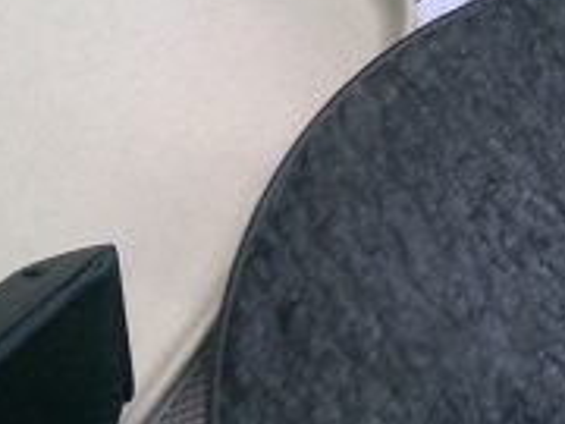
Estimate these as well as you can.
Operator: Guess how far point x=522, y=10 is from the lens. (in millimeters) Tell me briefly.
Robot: Along the camera's viewing axis, point x=522, y=10 is 164 millimeters out.
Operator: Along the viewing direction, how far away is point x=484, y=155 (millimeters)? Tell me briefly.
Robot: Measured from the camera, point x=484, y=155 is 157 millimeters away.
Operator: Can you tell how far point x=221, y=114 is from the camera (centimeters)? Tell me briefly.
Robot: From the lens, point x=221, y=114 is about 18.9 centimeters away.
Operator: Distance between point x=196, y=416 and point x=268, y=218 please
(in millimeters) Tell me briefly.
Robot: In the real scene, point x=196, y=416 and point x=268, y=218 are separated by 49 millimeters, point to point.
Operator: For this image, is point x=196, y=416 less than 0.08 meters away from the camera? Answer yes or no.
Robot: No.
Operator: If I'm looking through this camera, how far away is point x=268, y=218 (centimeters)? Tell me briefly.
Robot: Point x=268, y=218 lies at roughly 15.2 centimeters from the camera.
